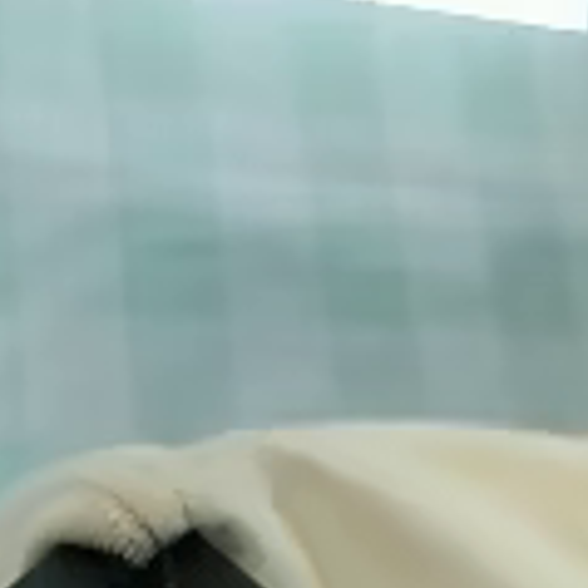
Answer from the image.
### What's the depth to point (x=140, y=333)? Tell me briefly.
0.411 m or so.

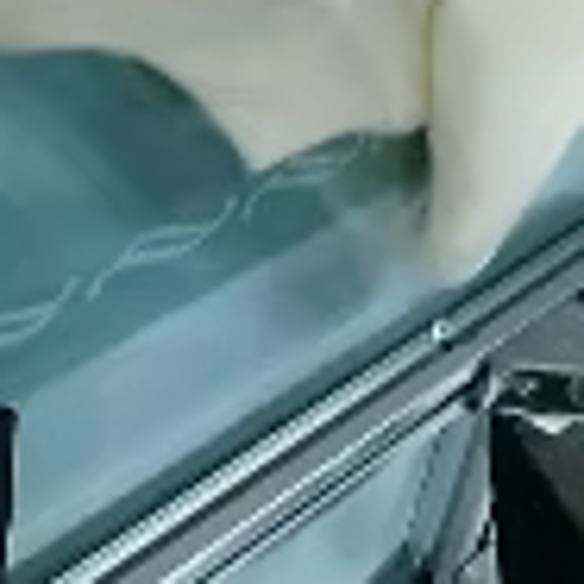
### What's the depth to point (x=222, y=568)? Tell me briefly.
0.361 m or so.

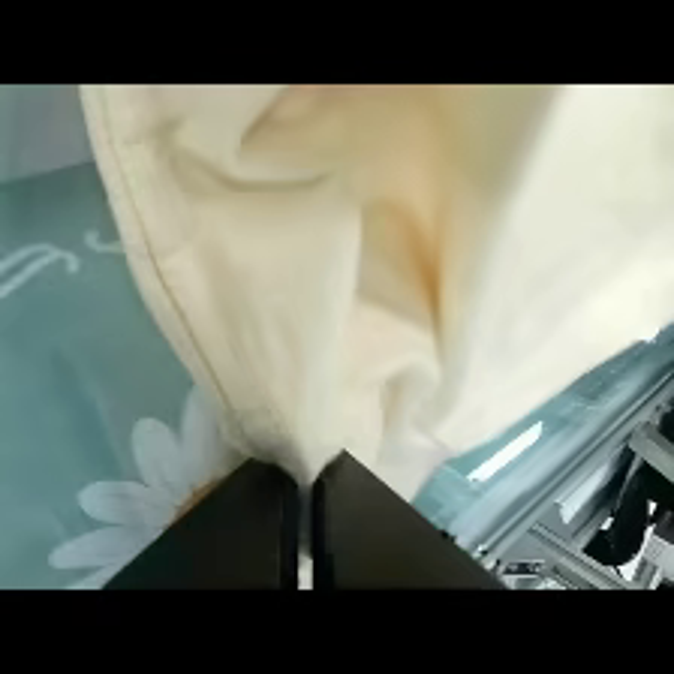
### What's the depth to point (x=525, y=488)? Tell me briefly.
0.505 m or so.

